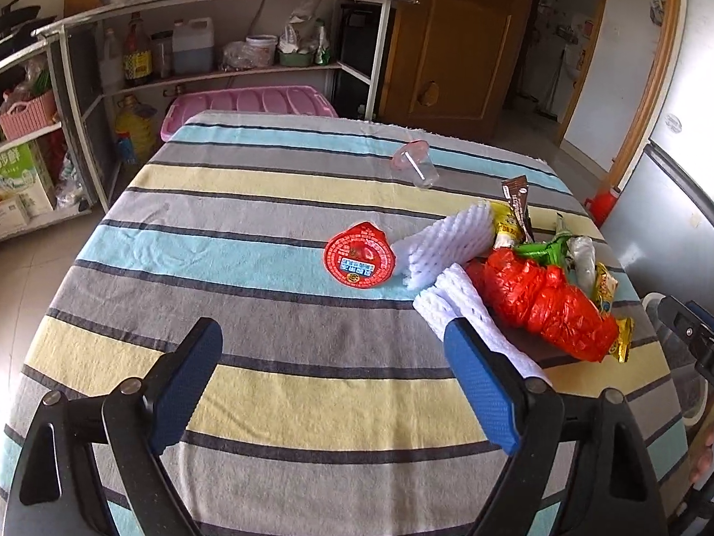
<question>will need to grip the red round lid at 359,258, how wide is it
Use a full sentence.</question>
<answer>To grasp the red round lid at 359,258, the gripper must open about 4.5 centimeters.</answer>
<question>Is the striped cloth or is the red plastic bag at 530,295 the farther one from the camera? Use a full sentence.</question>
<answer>Between the striped cloth and the red plastic bag at 530,295, the more distant from the lens is the red plastic bag.</answer>
